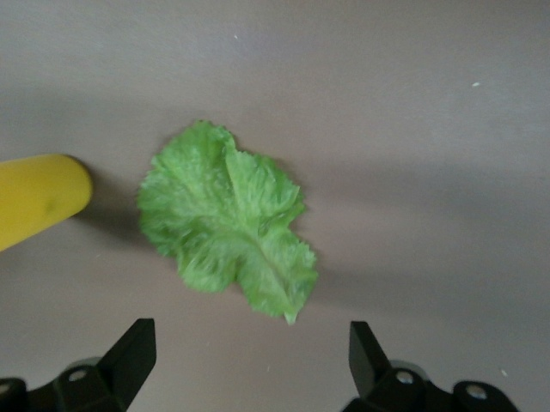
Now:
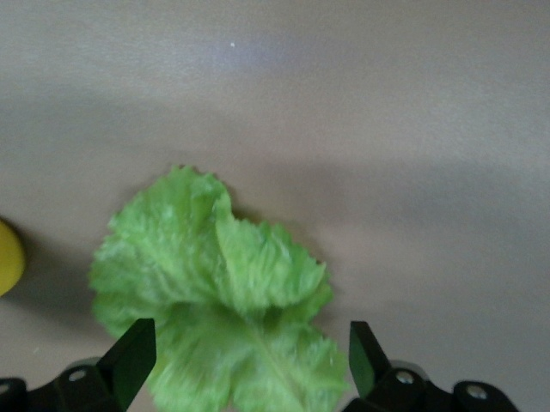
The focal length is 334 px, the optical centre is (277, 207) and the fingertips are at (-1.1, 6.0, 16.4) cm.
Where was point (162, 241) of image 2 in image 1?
[190, 169]
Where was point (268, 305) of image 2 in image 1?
[260, 214]
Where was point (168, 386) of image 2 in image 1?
[193, 271]
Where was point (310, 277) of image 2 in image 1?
[288, 193]
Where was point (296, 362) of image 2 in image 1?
[281, 259]
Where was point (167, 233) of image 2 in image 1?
[193, 164]
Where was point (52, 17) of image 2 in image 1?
[113, 17]
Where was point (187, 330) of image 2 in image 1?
[205, 237]
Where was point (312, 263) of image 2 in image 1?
[289, 183]
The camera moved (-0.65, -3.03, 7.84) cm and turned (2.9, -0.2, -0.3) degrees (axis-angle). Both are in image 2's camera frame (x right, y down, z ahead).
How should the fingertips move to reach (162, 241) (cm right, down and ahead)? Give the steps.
In image 1: (190, 169)
Lens distortion: small
Without the rotation = (190, 169) rotated by (-2.9, 0.2, 0.3) degrees = (192, 186)
Parallax in y = 186 - 241 = -55 px
Pixels from centre = 186 - 207 = -21 px
Depth = (focal length * move down - pixels from centre * move ahead) / parallax = (334 * (-3.03) - (-21) * 7.84) / (-55) = (-1012.02 - (-164.64)) / (-55) = -847.38 / (-55) = 15.4 cm
Right of the camera = (x - centre x) * depth / focal length = (162 - 277) * 15.4 / 334 = -5.3 cm
Down from the camera = (y - centre y) * depth / focal length = (241 - 207) * 15.4 / 334 = 1.6 cm
From the fingertips = (right, down, depth) - fingertips = (-5.3, 1.6, 15.4) - (-1.1, 6.0, 16.4) = (-4.2, -4.4, -1.0) cm
Between the fingers? no
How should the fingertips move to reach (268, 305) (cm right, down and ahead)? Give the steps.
In image 1: (260, 214)
Lens distortion: small
Without the rotation = (260, 214) rotated by (-2.9, 0.2, 0.3) degrees = (261, 231)
Parallax in y = 231 - 305 = -74 px
Pixels from centre = 231 - 207 = 24 px
Depth = (focal length * move down - pixels from centre * move ahead) / parallax = (334 * (-3.03) - 24 * 7.84) / (-74) = (-1012.02 - 188.16) / (-74) = -1200.18 / (-74) = 16.2 cm
Right of the camera = (x - centre x) * depth / focal length = (268 - 277) * 16.2 / 334 = -0.4 cm
Down from the camera = (y - centre y) * depth / focal length = (305 - 207) * 16.2 / 334 = 4.8 cm
From the fingertips = (right, down, depth) - fingertips = (-0.4, 4.8, 16.2) - (-1.1, 6.0, 16.4) = (0.7, -1.2, -0.2) cm
Between the fingers? maybe
